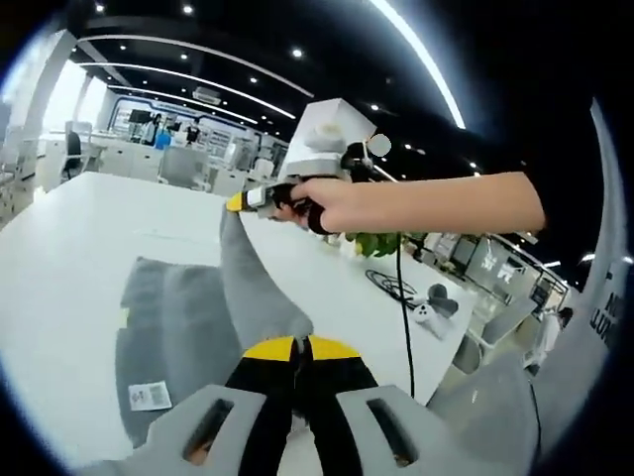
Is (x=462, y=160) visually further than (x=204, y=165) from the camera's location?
Yes

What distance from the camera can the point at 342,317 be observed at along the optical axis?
438mm

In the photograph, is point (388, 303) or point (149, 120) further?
point (149, 120)

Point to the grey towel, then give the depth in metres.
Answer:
[178, 332], 0.225 metres

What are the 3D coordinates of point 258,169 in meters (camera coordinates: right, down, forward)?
(-0.870, -1.208, 3.310)

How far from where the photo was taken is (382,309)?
1.788 feet

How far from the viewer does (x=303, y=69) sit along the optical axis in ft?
8.942

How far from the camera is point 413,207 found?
175 mm

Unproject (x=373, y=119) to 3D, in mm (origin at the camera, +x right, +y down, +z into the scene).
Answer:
(1282, -2434, 3561)

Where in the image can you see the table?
(69, 258)

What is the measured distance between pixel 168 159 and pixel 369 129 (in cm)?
348.4

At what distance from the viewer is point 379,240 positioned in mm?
745

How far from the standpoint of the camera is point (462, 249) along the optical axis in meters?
5.305

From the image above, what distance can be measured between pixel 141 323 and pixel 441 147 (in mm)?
4588

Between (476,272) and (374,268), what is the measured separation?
6.004 meters

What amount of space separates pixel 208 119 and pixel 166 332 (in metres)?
6.415

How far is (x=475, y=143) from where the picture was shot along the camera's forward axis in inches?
96.49

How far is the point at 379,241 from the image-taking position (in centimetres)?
74.4
